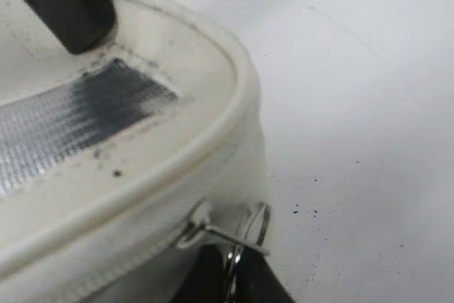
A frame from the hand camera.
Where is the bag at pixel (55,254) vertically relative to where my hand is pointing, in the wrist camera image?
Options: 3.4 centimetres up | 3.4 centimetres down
3.4 centimetres up
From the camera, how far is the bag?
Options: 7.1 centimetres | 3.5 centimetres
7.1 centimetres
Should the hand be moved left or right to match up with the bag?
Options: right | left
left
